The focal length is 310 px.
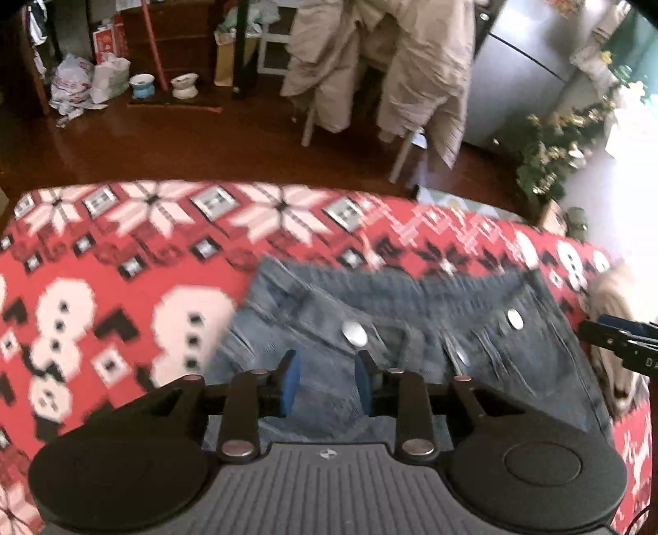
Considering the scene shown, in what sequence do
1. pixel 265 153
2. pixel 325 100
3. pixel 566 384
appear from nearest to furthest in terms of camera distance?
pixel 566 384
pixel 325 100
pixel 265 153

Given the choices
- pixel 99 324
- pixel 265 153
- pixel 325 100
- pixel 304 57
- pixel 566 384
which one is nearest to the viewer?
pixel 99 324

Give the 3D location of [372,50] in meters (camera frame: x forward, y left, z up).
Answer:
(0.680, -0.130, 0.672)

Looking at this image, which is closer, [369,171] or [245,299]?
[245,299]

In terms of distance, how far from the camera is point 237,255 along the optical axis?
24.8 centimetres

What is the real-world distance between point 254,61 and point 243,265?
1.442 meters

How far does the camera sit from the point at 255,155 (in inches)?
42.17

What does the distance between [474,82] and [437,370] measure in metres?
1.411

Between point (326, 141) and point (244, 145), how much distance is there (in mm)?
336

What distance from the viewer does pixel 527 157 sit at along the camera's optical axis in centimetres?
108.4

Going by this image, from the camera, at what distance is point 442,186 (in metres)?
1.196

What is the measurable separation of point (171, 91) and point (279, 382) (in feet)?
5.449

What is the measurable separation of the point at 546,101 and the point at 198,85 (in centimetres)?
176.6

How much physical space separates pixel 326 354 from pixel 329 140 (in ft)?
3.845

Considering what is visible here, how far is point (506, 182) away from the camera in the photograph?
1.361m

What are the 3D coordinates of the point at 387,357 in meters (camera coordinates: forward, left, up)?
(0.214, -0.044, -0.053)

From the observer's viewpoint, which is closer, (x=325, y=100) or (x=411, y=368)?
(x=411, y=368)

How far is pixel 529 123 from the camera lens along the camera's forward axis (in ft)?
3.444

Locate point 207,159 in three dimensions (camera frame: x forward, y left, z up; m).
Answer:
(1.025, 0.451, 0.473)

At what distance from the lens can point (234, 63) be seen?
1058 mm

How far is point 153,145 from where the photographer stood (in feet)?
3.333

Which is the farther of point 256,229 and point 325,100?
point 325,100

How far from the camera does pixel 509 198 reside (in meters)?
1.302
